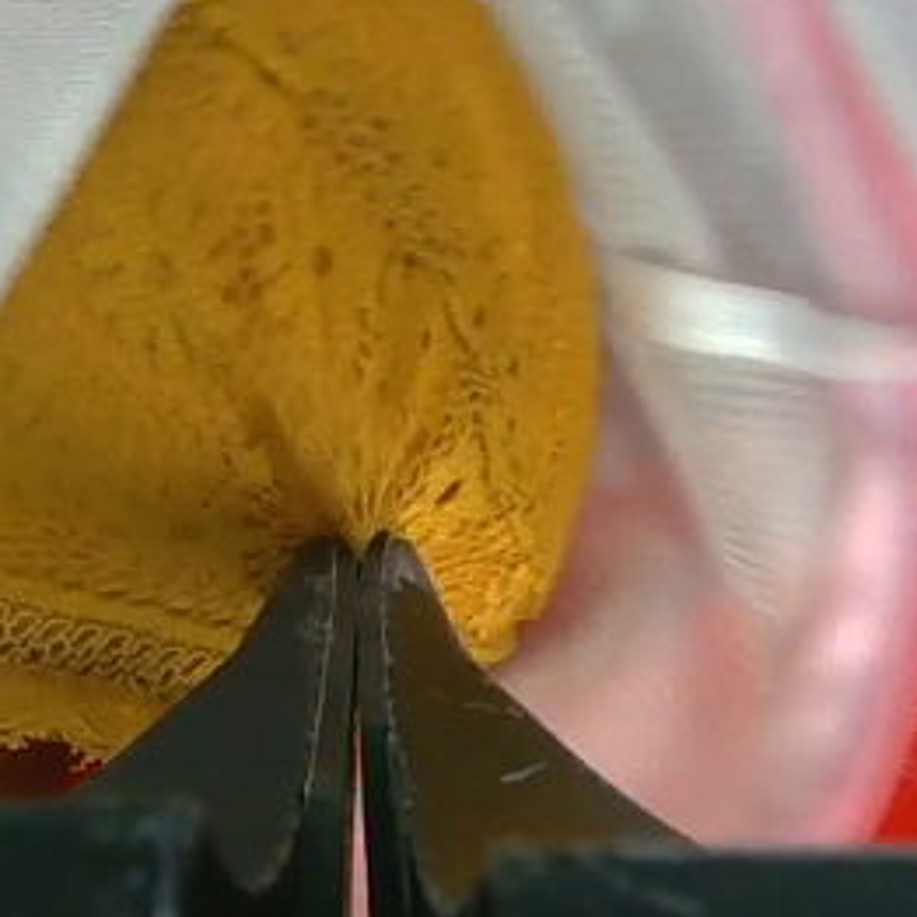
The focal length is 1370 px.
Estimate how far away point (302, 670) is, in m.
0.103
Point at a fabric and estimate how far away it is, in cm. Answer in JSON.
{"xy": [299, 316], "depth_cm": 15.5}
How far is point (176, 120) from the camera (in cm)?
15.4
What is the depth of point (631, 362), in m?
0.189
